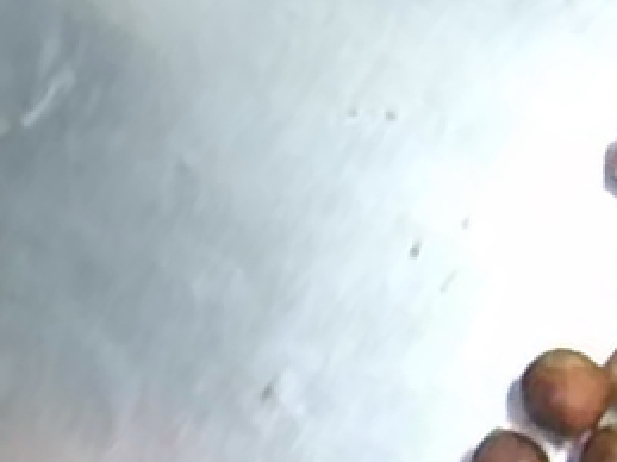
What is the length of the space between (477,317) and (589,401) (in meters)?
0.04

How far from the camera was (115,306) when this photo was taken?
45.7 centimetres

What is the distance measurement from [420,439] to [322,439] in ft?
0.09

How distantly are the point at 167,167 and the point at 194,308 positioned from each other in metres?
0.04

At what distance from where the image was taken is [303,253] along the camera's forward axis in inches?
17.71

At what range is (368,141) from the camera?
460 mm

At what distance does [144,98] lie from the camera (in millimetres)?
474

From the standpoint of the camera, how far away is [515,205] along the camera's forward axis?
1.487 ft

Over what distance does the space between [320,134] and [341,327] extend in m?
0.06

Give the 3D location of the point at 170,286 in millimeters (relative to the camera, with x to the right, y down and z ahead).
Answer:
(-40, 16, 455)

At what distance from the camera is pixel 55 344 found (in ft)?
1.50

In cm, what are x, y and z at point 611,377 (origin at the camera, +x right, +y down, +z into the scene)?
(8.3, 4.0, 42.0)

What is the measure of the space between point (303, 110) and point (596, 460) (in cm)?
13.6

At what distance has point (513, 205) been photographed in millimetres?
453

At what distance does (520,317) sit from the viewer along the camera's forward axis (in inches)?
17.54

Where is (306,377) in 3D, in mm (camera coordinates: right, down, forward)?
(-1, 41, 440)

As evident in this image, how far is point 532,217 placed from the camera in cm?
45.3

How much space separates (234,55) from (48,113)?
0.06 meters
